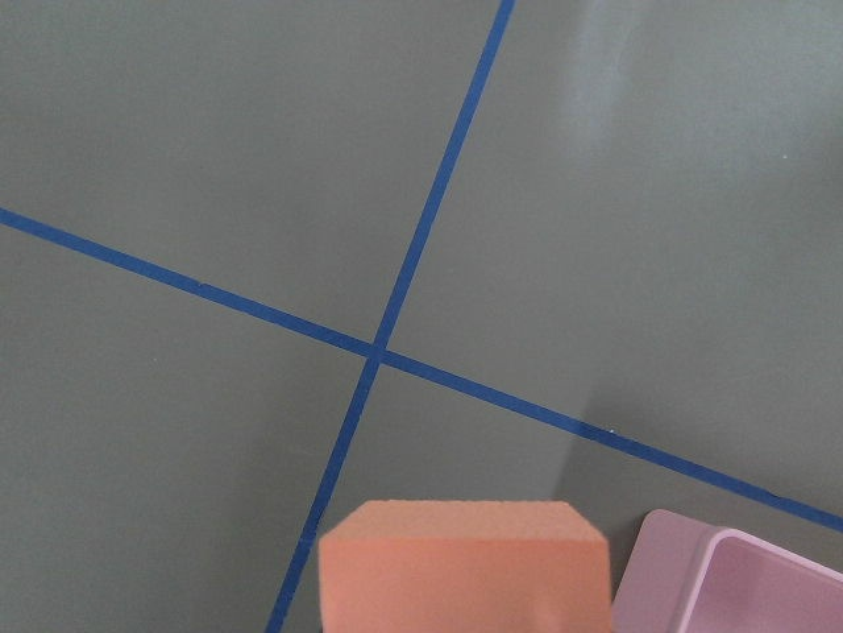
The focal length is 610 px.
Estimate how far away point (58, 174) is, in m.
0.432
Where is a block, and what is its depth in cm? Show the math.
Location: (405, 566)
Endpoints: (319, 567), (607, 567)
Size in the image = 607 − 319 = 288 px
Real size ≈ 5.0 cm
Distance = focal length × real size ÷ size in the image = 610 × 5.0 ÷ 288 = 10.6 cm
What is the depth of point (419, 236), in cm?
44.3
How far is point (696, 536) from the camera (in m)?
0.351
